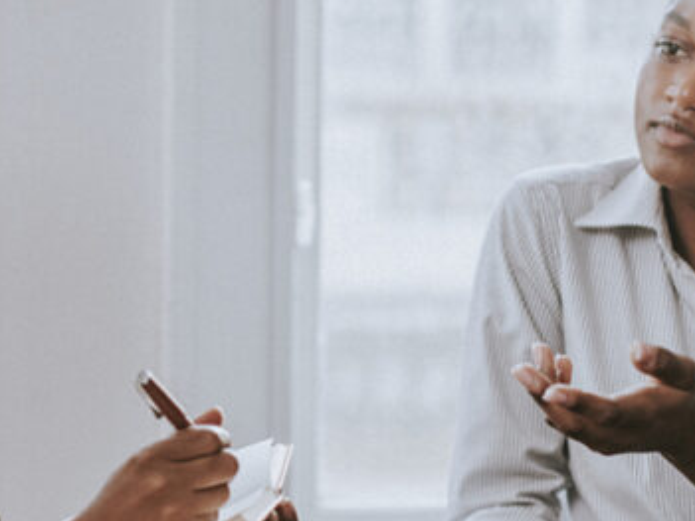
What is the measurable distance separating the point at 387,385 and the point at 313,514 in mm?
228

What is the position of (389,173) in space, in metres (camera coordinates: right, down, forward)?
(0.06, -0.13, 2.48)

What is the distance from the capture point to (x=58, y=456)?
2.17m

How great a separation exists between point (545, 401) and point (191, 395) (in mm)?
839

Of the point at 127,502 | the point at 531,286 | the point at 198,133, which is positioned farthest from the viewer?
the point at 198,133

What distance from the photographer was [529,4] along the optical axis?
99.4 inches

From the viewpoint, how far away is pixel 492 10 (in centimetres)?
252

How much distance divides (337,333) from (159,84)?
1.62 ft

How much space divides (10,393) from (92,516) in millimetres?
744

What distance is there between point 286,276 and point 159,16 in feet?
1.30

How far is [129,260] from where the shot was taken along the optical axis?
86.7 inches

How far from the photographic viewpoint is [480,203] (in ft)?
8.30

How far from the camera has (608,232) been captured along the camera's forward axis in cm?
190

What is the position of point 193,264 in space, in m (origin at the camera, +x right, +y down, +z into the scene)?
(-0.21, 0.01, 2.20)

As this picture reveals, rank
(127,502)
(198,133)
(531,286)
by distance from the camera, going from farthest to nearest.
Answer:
(198,133) > (531,286) > (127,502)

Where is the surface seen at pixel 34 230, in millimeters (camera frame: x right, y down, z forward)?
(-422, -40, 2167)

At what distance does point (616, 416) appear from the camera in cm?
148

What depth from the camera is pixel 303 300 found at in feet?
7.83

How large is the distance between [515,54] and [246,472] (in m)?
1.16

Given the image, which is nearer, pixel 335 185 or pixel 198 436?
pixel 198 436

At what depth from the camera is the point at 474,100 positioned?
2.52m

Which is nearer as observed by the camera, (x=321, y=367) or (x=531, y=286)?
(x=531, y=286)

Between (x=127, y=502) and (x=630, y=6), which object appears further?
(x=630, y=6)
